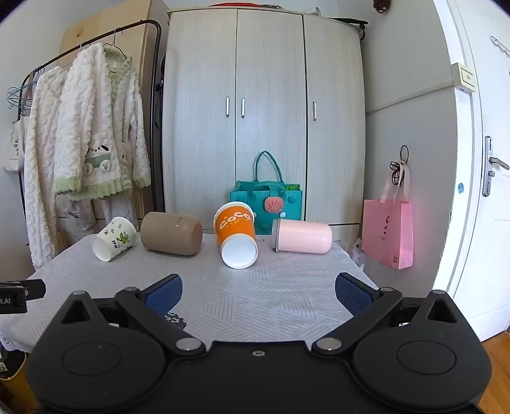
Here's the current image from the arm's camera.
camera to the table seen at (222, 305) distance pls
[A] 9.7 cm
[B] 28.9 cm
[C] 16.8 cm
[B] 28.9 cm
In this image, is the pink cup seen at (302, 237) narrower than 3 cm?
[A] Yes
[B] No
[B] No
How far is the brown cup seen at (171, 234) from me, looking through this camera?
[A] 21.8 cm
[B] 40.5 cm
[B] 40.5 cm
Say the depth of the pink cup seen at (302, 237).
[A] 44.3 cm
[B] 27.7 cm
[A] 44.3 cm
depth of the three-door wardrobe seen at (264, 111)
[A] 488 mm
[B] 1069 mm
[B] 1069 mm
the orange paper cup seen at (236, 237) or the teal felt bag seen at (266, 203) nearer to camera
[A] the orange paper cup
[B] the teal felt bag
[A] the orange paper cup
